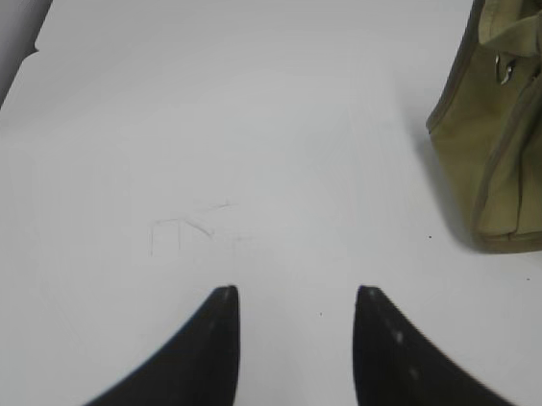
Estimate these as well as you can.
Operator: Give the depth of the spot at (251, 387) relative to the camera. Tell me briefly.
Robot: The distance from the camera to the spot at (251, 387) is 33.1 centimeters.
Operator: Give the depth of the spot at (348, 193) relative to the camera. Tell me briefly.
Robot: The distance from the camera to the spot at (348, 193) is 44.5 centimeters.
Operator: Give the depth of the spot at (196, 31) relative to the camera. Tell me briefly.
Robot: The distance from the camera to the spot at (196, 31) is 66.3 centimeters.
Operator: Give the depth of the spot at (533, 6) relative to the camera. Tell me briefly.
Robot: The distance from the camera to the spot at (533, 6) is 29.8 centimeters.
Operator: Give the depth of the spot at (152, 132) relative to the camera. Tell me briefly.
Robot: The distance from the camera to the spot at (152, 132) is 52.3 centimeters.
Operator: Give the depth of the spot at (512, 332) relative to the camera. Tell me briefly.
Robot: The distance from the camera to the spot at (512, 332) is 34.1 centimeters.
